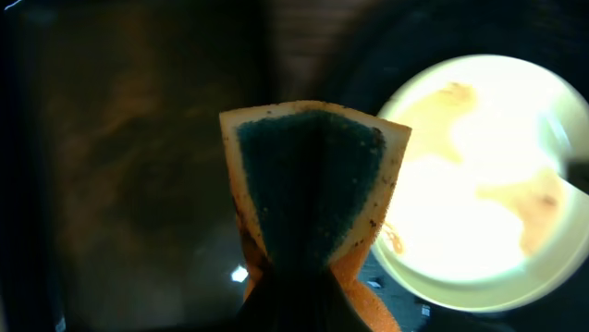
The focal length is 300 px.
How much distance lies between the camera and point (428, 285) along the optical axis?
237 mm

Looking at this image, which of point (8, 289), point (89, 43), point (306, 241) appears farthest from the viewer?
point (89, 43)

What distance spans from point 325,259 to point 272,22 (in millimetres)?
191

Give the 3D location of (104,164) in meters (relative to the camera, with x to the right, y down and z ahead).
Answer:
(-0.137, -0.001, 0.217)

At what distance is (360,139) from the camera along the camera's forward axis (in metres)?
0.079

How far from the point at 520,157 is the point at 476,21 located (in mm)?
110

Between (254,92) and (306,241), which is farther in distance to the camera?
(254,92)

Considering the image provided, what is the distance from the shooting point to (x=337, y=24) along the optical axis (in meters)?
0.220

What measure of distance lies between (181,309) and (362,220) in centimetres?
20.2

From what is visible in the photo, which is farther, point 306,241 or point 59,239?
point 59,239

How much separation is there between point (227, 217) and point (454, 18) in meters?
0.227

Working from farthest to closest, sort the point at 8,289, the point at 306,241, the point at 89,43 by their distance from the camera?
the point at 89,43, the point at 8,289, the point at 306,241

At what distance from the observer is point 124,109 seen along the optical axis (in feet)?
0.706

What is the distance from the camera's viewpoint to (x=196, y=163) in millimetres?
221

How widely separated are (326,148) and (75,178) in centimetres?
21.7

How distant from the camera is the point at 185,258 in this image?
0.225 metres

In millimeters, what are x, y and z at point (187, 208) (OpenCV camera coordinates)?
(-79, 31, 223)

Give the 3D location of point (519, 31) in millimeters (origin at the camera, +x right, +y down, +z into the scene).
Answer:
(172, -103, 226)

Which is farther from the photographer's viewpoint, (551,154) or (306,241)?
(551,154)

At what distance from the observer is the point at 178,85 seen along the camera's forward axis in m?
0.216

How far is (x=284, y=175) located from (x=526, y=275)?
26.4 centimetres

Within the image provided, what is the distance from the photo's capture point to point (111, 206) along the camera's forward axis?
220 millimetres

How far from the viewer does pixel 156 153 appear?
218 millimetres
